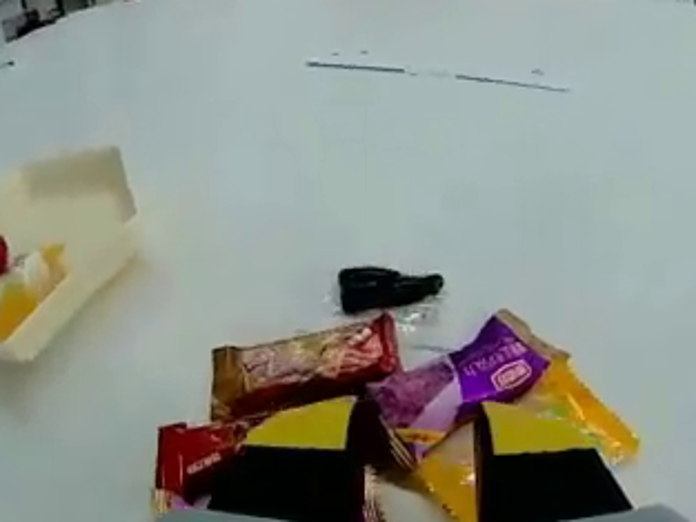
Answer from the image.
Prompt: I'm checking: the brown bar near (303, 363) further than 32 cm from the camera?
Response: No.

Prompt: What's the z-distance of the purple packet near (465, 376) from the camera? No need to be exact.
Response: 17 cm.

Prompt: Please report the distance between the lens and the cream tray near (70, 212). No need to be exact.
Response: 32 cm.

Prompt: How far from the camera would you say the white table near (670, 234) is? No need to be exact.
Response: 23 cm.

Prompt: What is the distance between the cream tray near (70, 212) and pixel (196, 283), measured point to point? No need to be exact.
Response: 16 cm.

